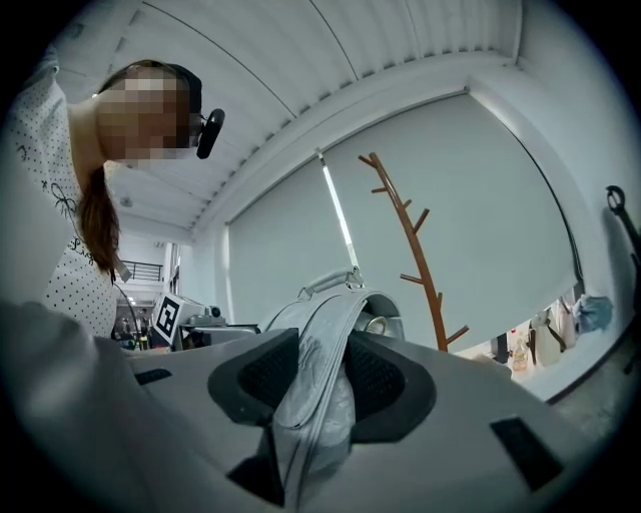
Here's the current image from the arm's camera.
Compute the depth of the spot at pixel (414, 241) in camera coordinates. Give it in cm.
46.3cm
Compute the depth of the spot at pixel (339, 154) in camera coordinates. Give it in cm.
123.0cm
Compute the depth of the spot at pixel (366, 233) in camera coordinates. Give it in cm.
102.8cm
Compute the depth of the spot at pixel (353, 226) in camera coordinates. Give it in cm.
108.2cm
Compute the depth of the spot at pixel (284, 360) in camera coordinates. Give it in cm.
8.6cm
